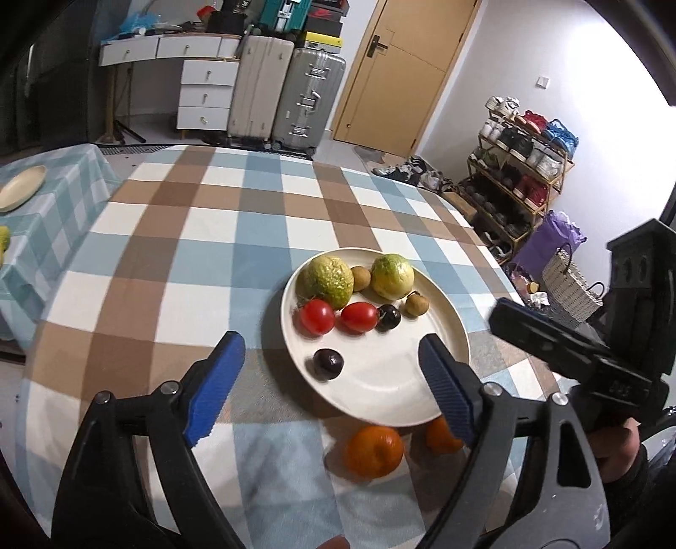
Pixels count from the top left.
Operator: Distance from camera: which is greater, the spot at pixel (173, 98) or the cream plate at (380, 380)?
Robot: the spot at pixel (173, 98)
Operator: Distance from camera: which is greater, the spot at pixel (239, 176) or the shoe rack at (520, 169)?
Robot: the shoe rack at (520, 169)
Operator: Distance from camera: which is greater, the spot at pixel (413, 59) or the spot at pixel (309, 93)?
Robot: the spot at pixel (413, 59)
